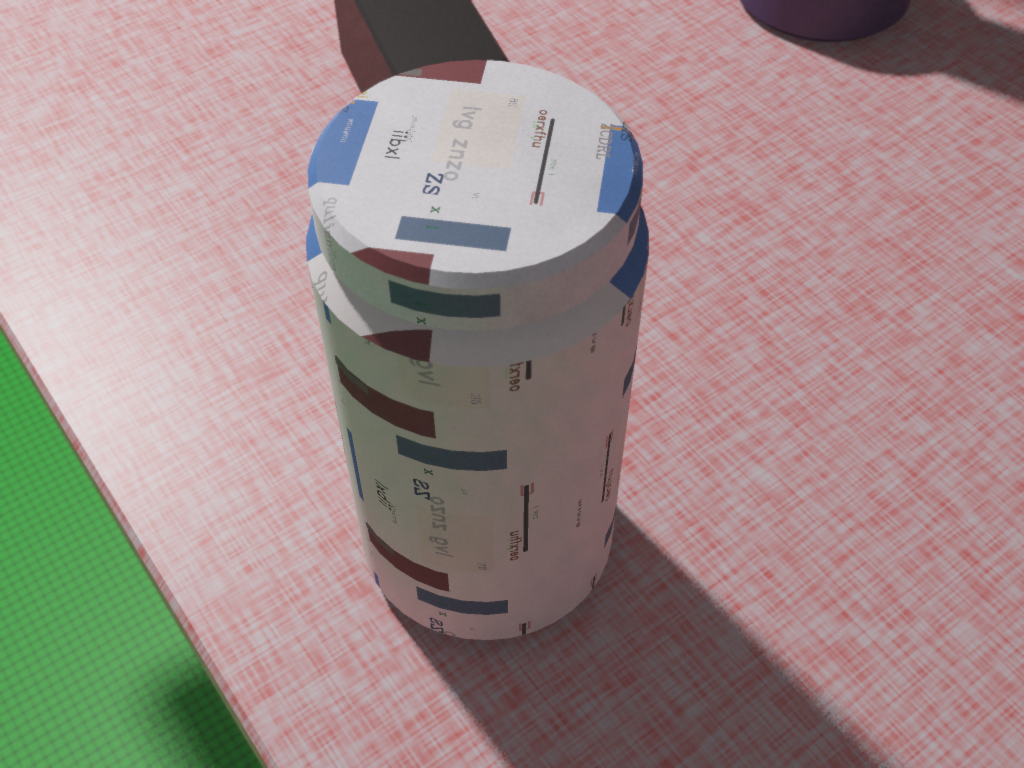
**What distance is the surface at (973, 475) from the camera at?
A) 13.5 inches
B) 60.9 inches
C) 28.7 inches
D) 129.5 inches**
A)

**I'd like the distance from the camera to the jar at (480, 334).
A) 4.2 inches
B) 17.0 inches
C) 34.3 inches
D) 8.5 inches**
D)

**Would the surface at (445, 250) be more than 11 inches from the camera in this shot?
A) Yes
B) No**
B)

